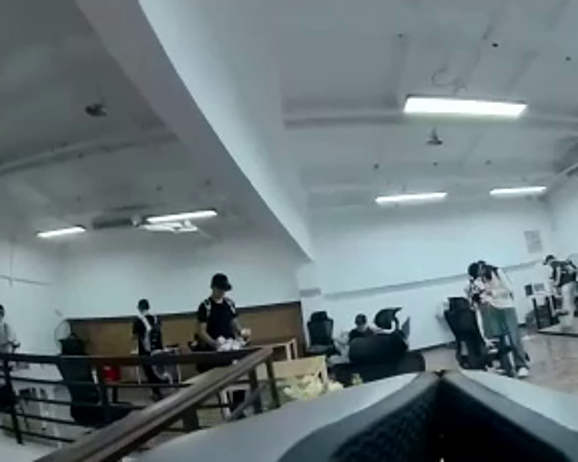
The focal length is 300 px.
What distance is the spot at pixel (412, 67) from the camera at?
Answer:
3.08 m
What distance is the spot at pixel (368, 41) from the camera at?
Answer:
2.81 m
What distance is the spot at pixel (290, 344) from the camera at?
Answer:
6.01 m
